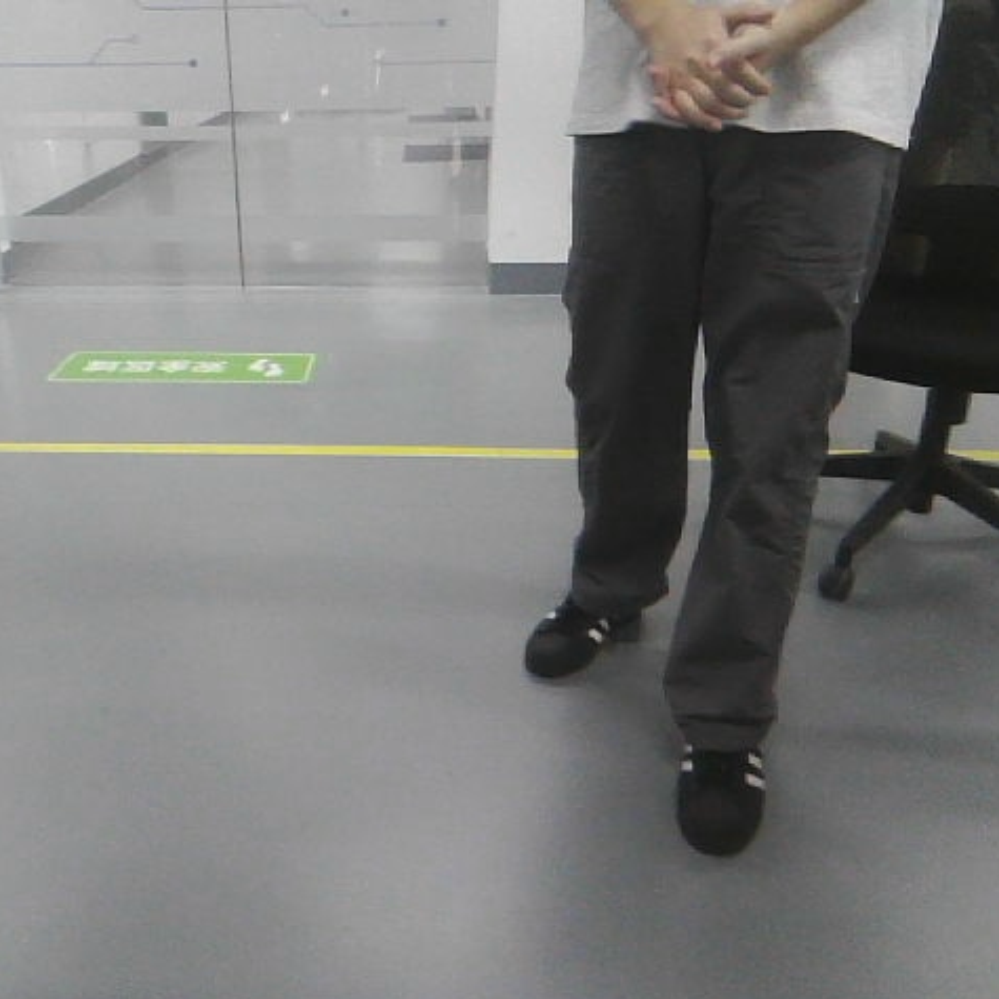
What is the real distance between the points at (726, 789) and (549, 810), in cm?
22.6
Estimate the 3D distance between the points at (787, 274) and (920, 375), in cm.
63.4
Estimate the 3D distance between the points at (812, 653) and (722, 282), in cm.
74.0
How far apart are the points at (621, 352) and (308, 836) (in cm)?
74.1
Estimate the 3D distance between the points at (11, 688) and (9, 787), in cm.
24.5
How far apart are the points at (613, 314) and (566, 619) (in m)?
0.556
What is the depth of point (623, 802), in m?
1.368
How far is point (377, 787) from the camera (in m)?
1.416
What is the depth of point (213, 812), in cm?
137.7
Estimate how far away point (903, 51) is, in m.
1.100
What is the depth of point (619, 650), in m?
1.687
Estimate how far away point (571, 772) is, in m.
1.428
